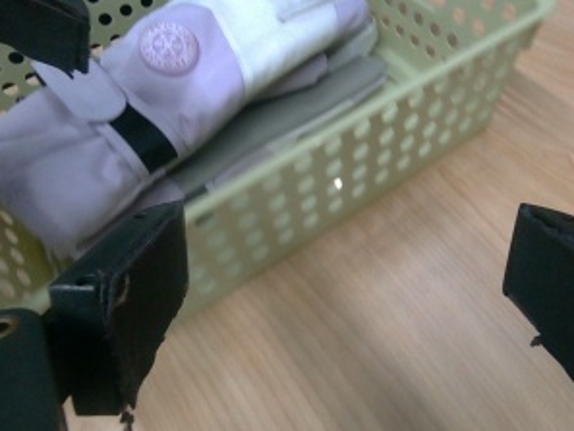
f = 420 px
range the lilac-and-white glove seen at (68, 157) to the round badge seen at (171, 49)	0.077 meters
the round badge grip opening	0.030 meters
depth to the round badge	0.218 meters
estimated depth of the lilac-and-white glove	0.187 meters
